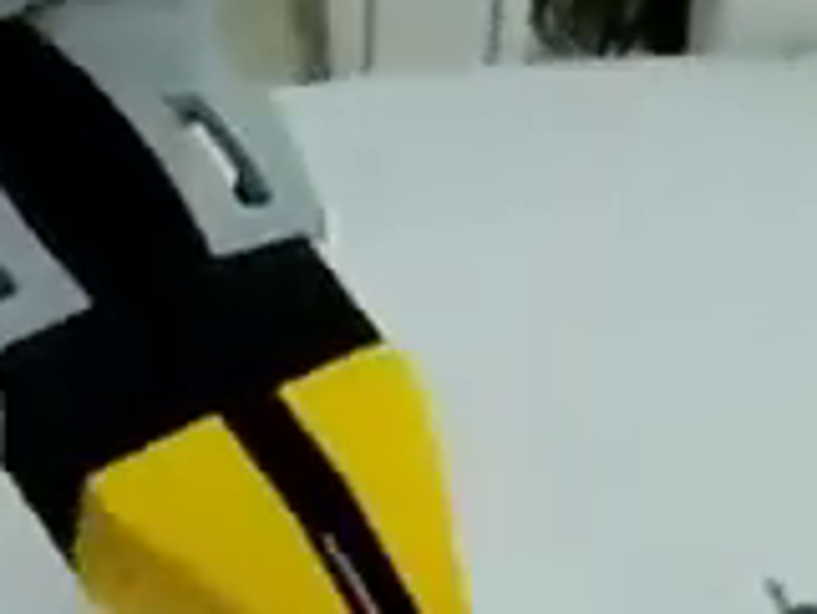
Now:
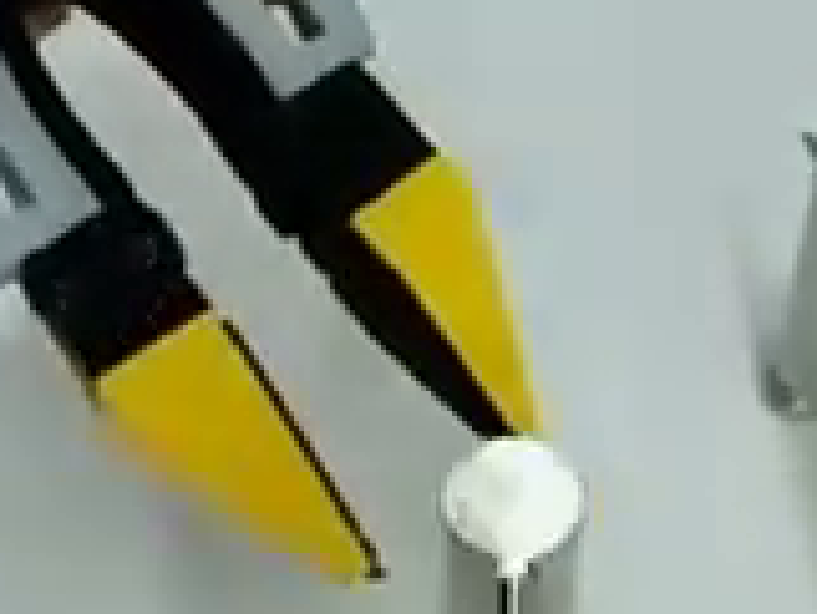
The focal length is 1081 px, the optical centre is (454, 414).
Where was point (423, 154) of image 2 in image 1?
moved
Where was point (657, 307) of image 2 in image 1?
out of view
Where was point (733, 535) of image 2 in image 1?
out of view
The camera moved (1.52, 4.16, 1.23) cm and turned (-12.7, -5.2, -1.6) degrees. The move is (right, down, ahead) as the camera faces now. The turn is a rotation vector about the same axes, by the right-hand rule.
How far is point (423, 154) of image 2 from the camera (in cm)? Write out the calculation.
In image 1: it moved, so can't triangulate
Depth by eye ≈ 17.0 cm
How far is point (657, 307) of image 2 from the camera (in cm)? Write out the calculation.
In image 1: out of view, so can't triangulate
Depth by eye ≈ 25.4 cm
